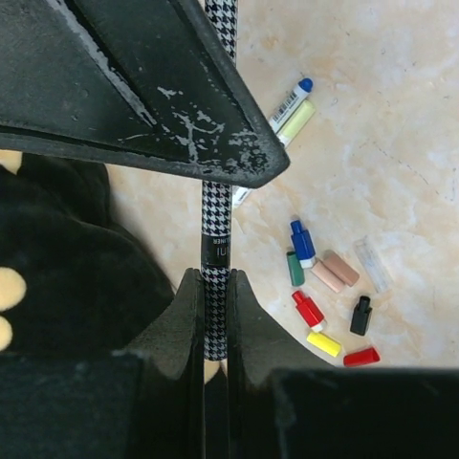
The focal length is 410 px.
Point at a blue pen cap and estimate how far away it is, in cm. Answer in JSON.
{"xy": [300, 236], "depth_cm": 35.3}
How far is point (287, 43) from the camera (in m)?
0.318
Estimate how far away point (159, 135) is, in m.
0.099
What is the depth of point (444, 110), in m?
0.273
